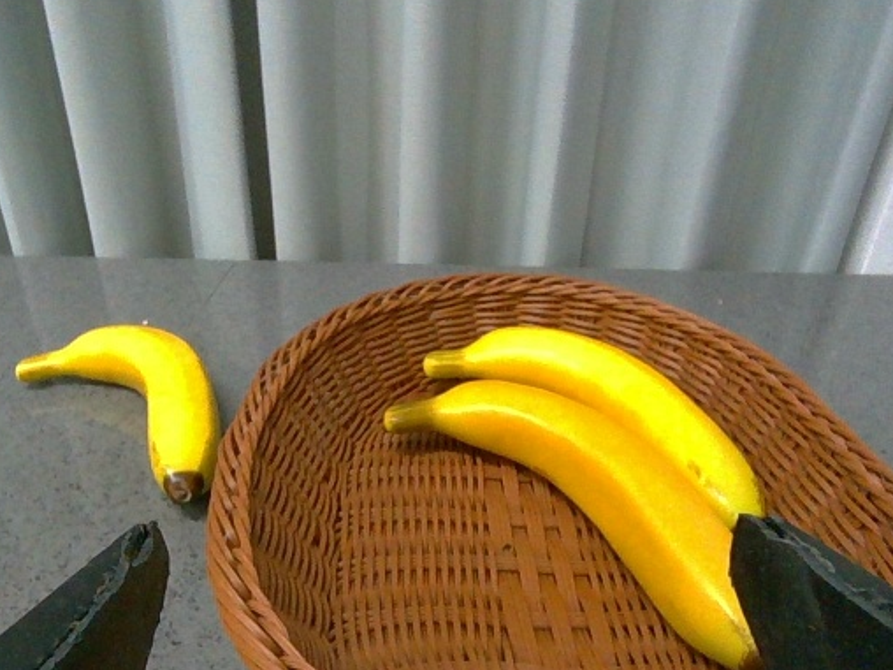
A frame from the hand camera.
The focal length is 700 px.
Should a hand pushing the banana located at <143, 357> toward the gripper rest on its right side, camera's view?
a: yes b: no
b
Relative to the gripper, which way, right or left in the camera view, is the banana located at <143, 357>'s sideways misalignment?
a: right b: left
b
